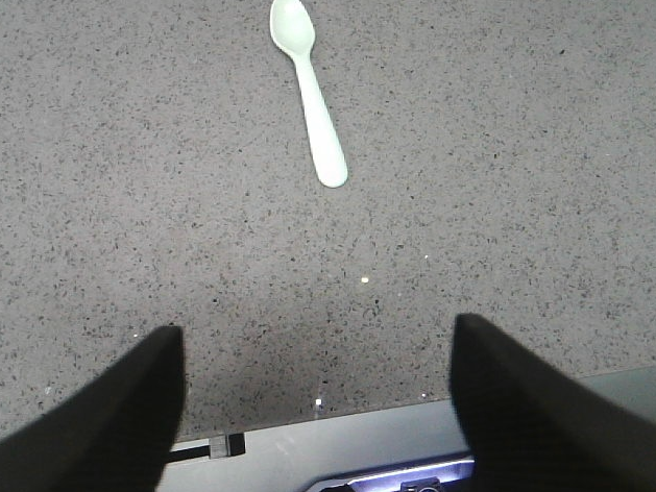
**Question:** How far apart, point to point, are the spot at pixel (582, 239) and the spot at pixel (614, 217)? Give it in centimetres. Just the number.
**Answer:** 3.2

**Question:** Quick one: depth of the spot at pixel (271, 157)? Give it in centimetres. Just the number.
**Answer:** 35.2

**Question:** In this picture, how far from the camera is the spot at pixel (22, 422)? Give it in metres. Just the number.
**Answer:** 0.282

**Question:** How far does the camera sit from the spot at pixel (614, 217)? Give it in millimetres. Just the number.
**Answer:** 368

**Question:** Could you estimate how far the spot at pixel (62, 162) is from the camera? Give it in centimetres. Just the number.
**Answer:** 33.2

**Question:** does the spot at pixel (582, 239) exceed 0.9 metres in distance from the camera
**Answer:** no

